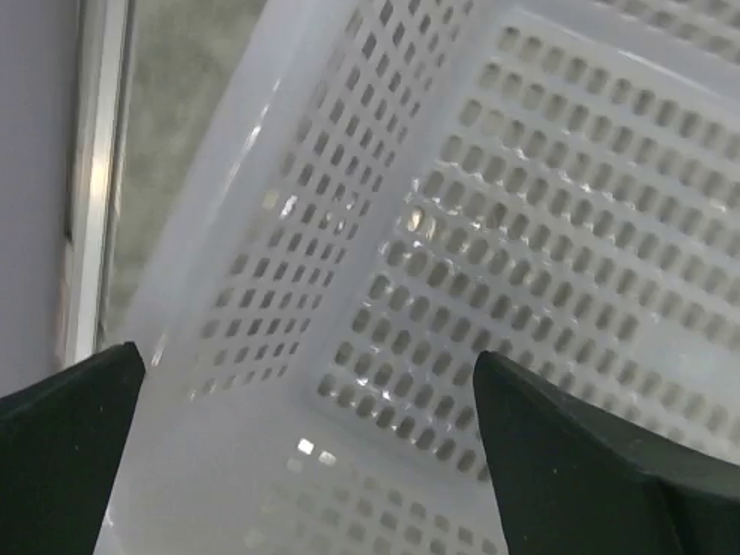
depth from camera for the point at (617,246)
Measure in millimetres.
~251 mm
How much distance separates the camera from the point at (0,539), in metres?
~0.084 m
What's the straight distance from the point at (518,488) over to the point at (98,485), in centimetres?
~8.8 cm
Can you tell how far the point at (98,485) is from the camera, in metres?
~0.120 m
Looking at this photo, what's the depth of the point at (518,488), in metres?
~0.118 m
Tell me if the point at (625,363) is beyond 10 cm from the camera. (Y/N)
Y
